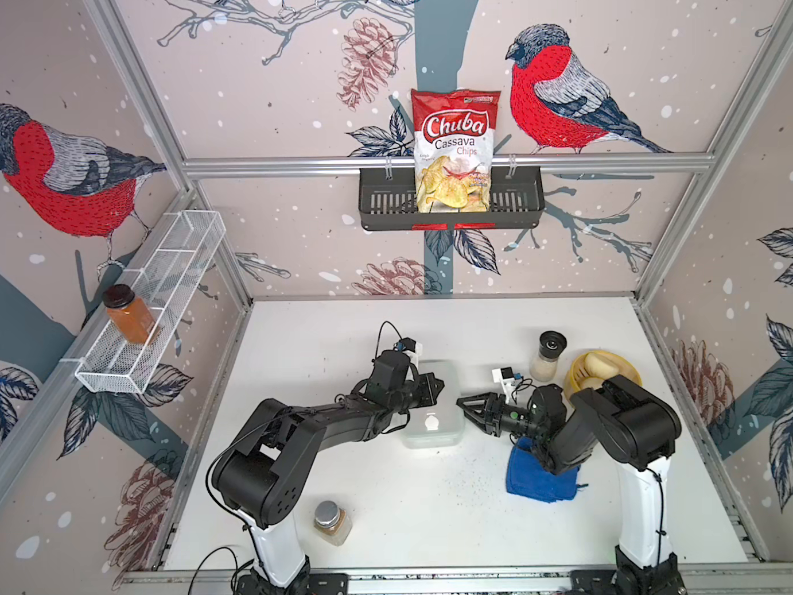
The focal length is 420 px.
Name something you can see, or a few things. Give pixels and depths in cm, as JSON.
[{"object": "salt grinder black top", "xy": [552, 344], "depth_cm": 97.7}, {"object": "orange sauce bottle black cap", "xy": [128, 315], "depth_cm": 67.3}, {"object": "aluminium horizontal frame bar", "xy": [192, 166], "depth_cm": 94.2}, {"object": "small jar silver lid", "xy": [327, 514], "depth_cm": 74.0}, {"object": "red cassava chips bag", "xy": [453, 130], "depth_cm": 86.5}]
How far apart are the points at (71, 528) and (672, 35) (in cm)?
135.1
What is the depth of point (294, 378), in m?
1.055
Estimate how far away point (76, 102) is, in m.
0.679
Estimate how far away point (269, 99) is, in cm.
86.7
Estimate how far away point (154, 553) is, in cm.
84.4
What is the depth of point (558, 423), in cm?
80.7
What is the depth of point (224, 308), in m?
1.181
